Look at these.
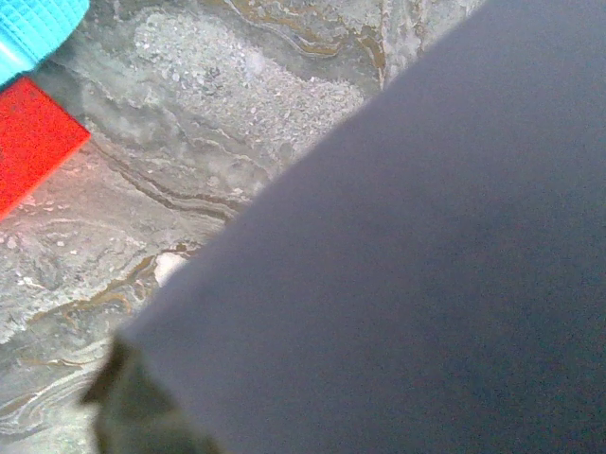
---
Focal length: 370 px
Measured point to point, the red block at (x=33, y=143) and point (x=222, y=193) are 4 in apart.
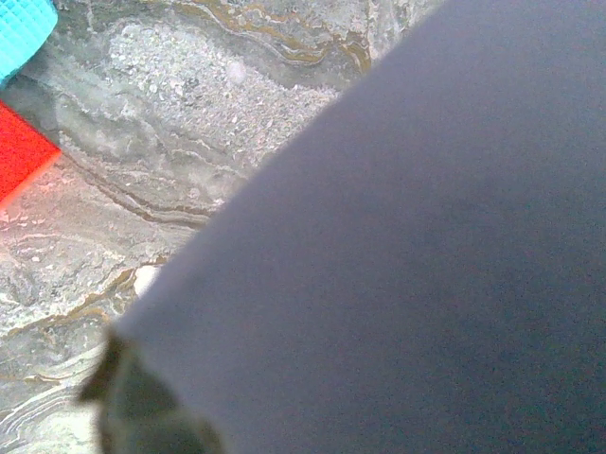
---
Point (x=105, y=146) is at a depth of 7 in.
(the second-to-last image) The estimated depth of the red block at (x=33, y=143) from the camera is 6 in.
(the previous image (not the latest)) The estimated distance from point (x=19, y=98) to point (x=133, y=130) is 2 in.
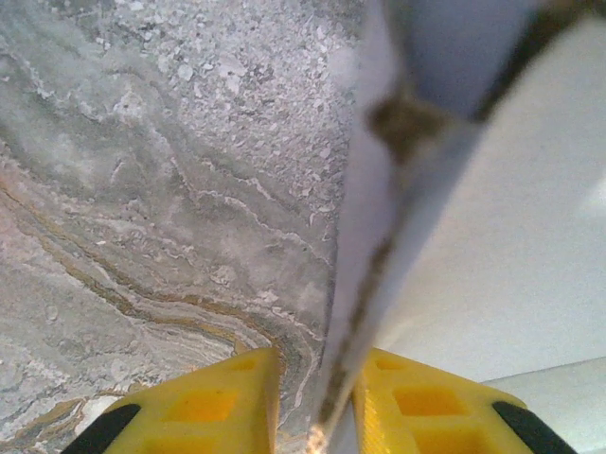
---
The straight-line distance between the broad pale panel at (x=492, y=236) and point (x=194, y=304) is 4 in.
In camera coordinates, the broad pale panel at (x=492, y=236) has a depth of 5 in.
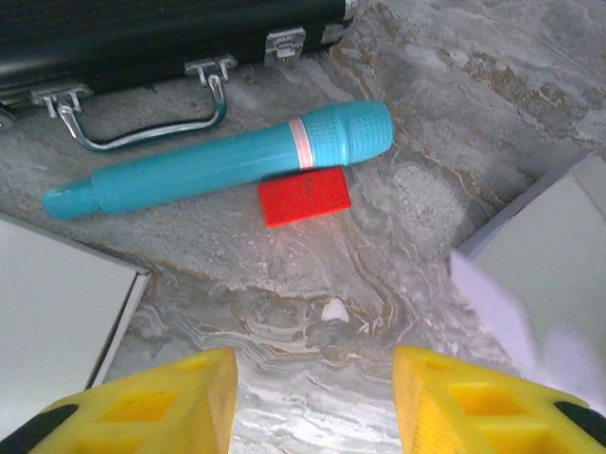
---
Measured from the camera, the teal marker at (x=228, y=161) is 10 in away.
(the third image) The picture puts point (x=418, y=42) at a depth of 5 in.
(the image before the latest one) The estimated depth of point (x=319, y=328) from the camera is 5 in.
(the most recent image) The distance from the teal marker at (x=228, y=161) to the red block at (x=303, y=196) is 2 in.
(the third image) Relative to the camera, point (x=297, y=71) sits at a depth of 4 in.
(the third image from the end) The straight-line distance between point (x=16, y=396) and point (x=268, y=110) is 8 in.
